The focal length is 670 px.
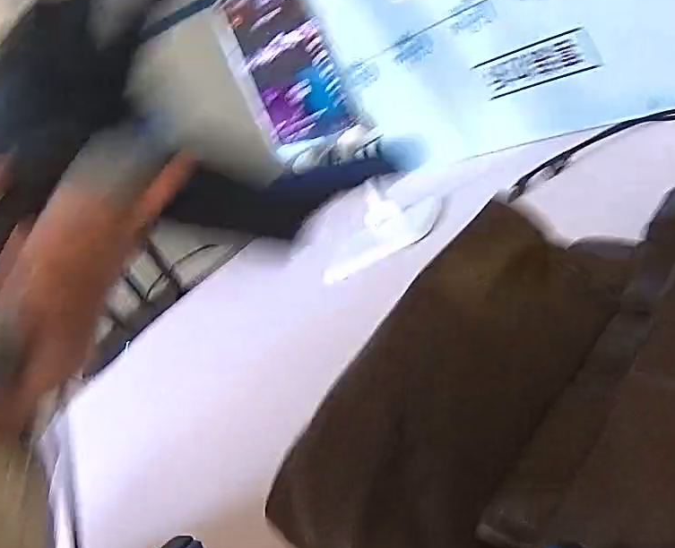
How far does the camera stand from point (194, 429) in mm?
440

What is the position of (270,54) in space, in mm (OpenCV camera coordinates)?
(-55, -181, 527)

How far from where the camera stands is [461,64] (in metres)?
0.59

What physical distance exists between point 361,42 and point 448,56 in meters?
0.10

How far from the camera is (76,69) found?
21.5 cm

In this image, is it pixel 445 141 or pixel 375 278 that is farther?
pixel 445 141

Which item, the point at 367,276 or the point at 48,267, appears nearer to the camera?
the point at 48,267

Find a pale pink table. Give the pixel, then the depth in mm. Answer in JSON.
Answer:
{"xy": [216, 385], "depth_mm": 487}

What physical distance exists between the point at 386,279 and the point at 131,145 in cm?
28.1

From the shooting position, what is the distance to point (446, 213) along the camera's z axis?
0.53 meters

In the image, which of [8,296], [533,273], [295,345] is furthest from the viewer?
[295,345]

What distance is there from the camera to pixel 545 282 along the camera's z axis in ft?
0.80

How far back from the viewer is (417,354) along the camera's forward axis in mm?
237

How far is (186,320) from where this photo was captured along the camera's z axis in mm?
722

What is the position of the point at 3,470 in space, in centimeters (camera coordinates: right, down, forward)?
(-13.2, 7.1, 23.0)

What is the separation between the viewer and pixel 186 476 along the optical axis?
15.03 inches

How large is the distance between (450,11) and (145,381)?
43.9 cm

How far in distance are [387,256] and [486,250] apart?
0.26 metres
